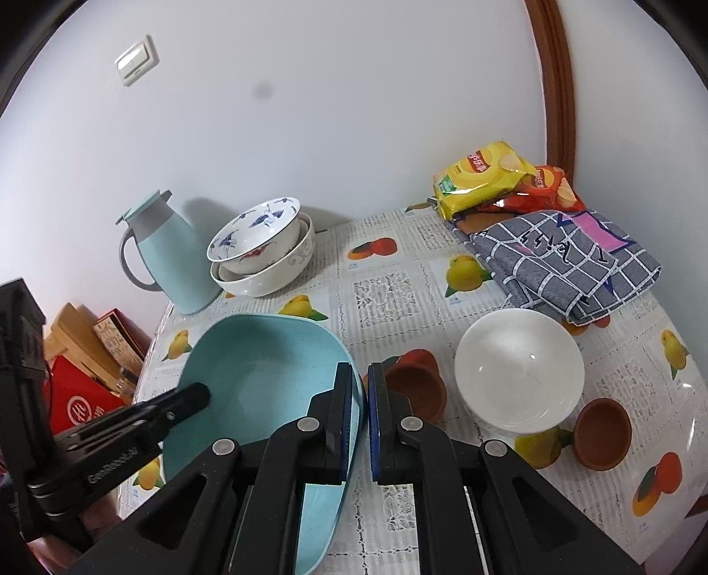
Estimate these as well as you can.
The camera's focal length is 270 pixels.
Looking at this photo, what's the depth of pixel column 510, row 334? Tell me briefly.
About 23.9 cm from the camera.
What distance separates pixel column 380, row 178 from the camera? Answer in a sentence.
That's 50.0 cm.
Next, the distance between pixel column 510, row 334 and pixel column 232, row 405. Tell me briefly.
About 25.4 cm.
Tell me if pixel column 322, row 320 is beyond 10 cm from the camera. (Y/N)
Y.
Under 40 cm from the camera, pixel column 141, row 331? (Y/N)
N.
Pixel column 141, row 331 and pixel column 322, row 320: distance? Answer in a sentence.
That's roughly 71.6 cm.
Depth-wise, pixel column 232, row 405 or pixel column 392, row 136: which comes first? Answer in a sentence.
Pixel column 232, row 405 is closer to the camera.
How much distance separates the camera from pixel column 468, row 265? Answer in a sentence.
The depth is 36.1 cm.
